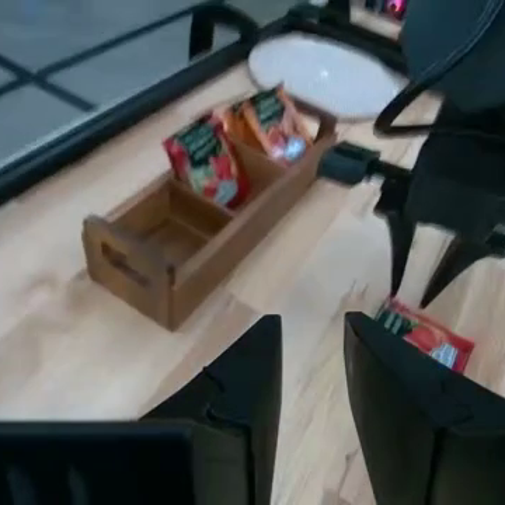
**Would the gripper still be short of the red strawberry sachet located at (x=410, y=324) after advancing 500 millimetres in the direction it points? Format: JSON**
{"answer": false}

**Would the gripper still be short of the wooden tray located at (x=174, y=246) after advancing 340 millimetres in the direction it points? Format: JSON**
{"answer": false}

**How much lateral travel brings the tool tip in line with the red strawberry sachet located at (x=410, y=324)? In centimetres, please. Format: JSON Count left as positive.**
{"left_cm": -9.4}

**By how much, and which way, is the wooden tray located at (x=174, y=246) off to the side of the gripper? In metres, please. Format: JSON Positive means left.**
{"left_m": 0.090}

